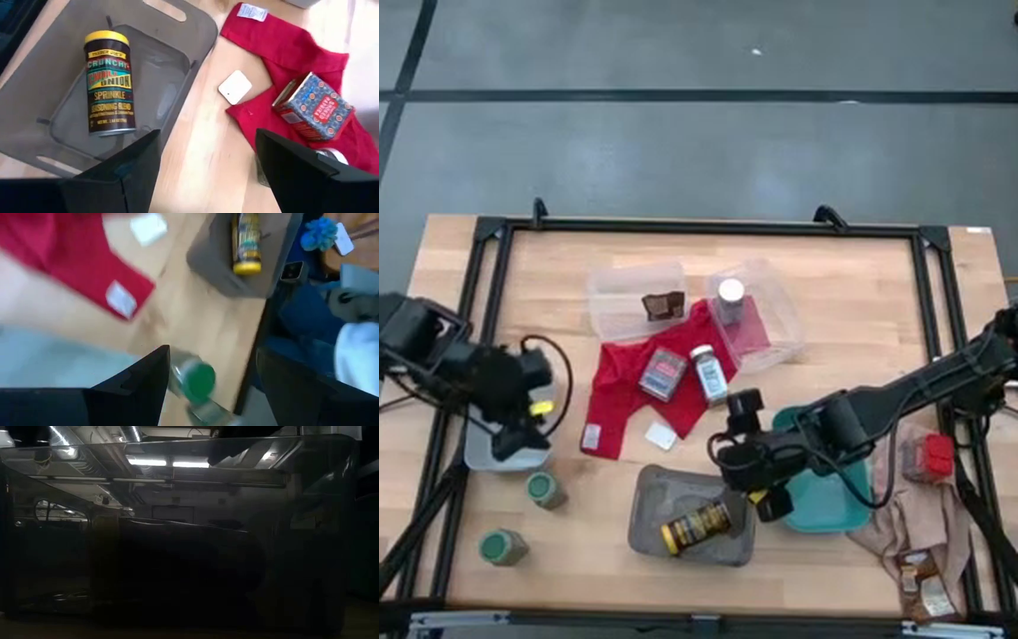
Input: how far in front of the tool tip is the yellow-labelled jar at (108, 83), along the approach
Reply in plain English.
Output: 3.7 inches from the fingertips.
Input: in gripper frame, up/down to the yellow-labelled jar at (108, 83)? Reply in plain English.
Output: Looks like 0.4 inches up.
Input: How far do I need to slide sideways to line up with the yellow-labelled jar at (108, 83)? Reply in plain English.
Output: I'd say 3.7 inches to the left.
